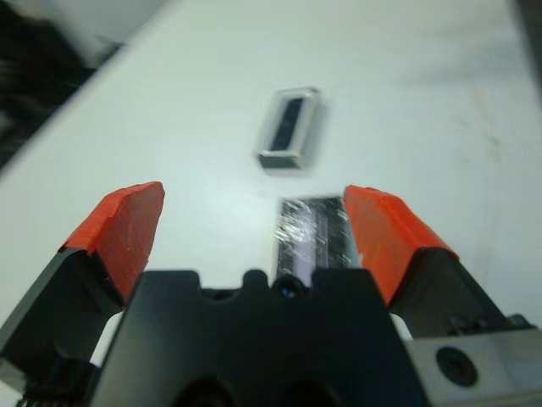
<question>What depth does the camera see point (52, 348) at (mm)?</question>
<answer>around 61 mm</answer>
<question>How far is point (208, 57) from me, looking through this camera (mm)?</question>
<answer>around 485 mm</answer>
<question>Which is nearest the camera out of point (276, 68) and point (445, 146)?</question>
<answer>point (445, 146)</answer>
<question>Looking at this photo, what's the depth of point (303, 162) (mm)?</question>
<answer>around 269 mm</answer>
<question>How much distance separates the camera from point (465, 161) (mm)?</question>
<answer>around 219 mm</answer>
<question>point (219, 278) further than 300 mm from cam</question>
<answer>no</answer>
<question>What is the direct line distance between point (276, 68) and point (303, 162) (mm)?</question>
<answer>around 212 mm</answer>
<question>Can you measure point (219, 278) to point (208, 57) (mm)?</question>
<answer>around 441 mm</answer>
